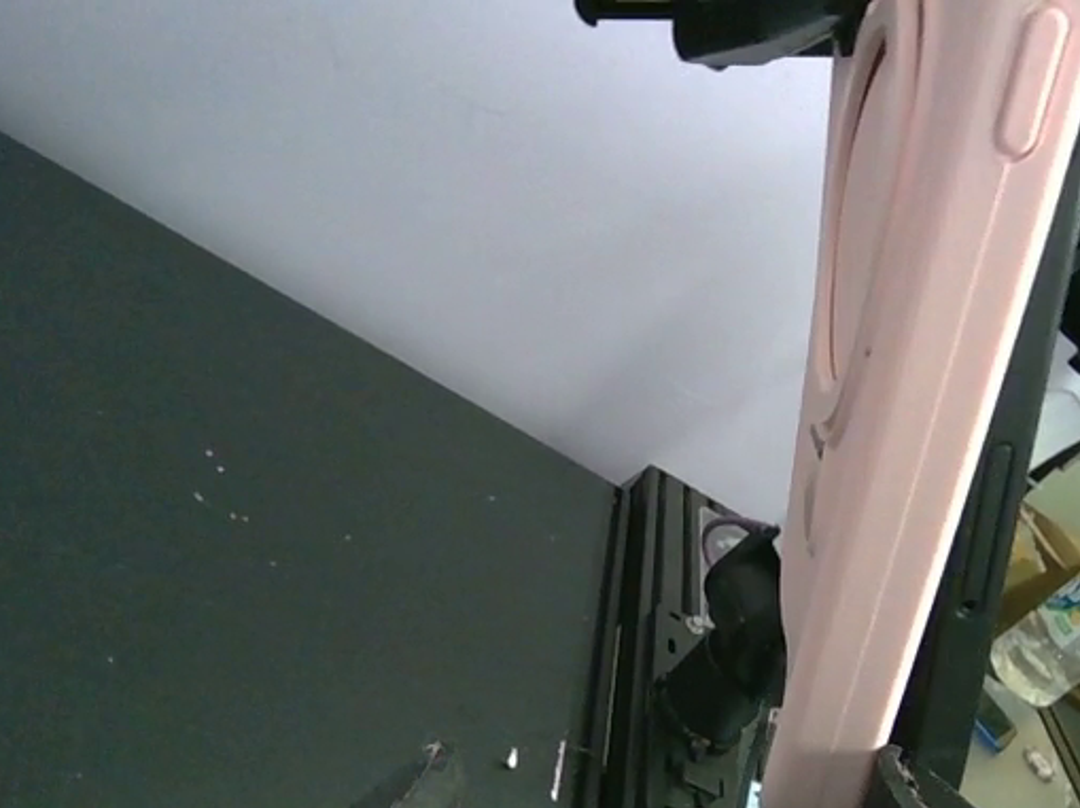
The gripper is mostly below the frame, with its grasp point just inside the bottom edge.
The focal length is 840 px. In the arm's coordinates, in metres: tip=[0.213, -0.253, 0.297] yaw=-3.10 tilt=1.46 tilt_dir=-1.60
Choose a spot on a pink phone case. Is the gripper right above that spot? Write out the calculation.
Pink phone case: at (955, 96)
Where the gripper would land: below the picture
Offset right in the picture ≈ -0.014 m
Offset up in the picture ≈ 0.026 m
Picture right, in the arm's axes = (cos(yaw), sin(yaw)) = (cos(-3.10), sin(-3.10)) = (-0.999, -0.042)
Picture up, in the arm's axes = (-sin(yaw), cos(yaw)) = (0.042, -0.999)
Move = offset right × picture right + offset up × picture up = -0.014 × (-0.999, -0.042) + 0.026 × (0.042, -0.999) = (0.015, -0.025) m
New position = tip + move = (0.213, -0.253) + (0.015, -0.025) = (0.228, -0.278) m
Length of the move = √(0.015² + (-0.025)²) = 0.029 m
Lined up (within 0.02 m)? 0.029 ≥ 0.02, so no
